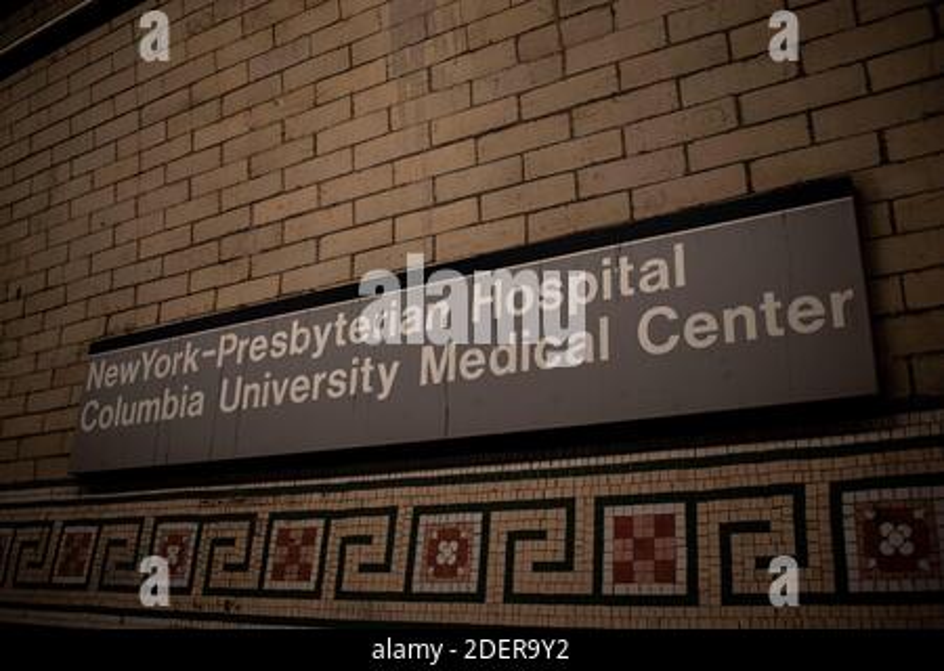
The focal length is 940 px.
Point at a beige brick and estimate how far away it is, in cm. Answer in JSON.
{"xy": [814, 162], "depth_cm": 197.2}
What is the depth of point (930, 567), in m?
1.703
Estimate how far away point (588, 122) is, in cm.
223.4
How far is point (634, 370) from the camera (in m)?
1.973
